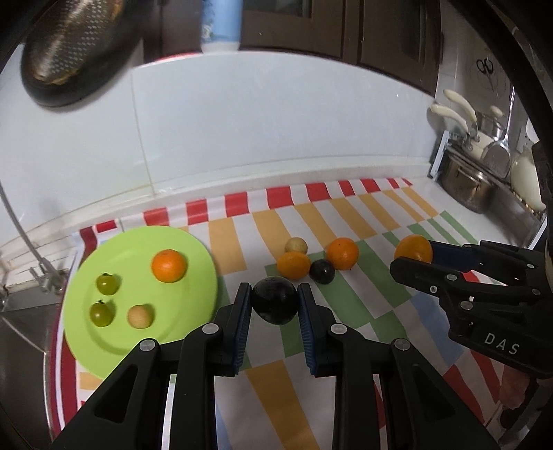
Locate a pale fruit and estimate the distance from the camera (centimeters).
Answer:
(140, 316), 16.9 centimeters

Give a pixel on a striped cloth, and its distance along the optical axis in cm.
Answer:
[346,222], 32.6 cm

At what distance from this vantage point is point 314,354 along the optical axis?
0.067m

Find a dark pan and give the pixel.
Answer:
(69, 52)

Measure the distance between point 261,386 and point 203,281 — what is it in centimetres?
12.2

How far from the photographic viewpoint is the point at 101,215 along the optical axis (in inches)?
10.19

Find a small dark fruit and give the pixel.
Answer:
(321, 272)

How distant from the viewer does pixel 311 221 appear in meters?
0.323

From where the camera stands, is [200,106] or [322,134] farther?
[322,134]

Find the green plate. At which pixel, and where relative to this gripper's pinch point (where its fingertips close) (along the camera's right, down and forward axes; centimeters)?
(118, 332), offset (-16.9, 7.1, 3.6)

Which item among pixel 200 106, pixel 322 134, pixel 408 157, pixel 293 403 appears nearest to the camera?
pixel 293 403

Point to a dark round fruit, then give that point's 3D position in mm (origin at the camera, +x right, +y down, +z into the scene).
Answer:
[275,304], at (1, 34, 103)

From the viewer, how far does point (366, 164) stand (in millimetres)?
404

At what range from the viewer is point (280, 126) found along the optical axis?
304 millimetres

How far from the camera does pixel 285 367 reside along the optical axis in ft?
0.547

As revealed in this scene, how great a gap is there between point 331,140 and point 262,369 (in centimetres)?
36.9

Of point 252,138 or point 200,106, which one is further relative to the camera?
point 252,138

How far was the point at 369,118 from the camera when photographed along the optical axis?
0.344m

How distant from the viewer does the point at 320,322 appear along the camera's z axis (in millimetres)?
81

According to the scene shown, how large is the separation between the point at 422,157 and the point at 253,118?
0.501 metres

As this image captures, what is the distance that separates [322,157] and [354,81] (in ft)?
0.529

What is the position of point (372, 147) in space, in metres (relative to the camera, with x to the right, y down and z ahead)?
(0.211, -0.188, 0.396)

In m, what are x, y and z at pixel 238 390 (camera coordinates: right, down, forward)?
(-0.031, 0.135, 0.148)
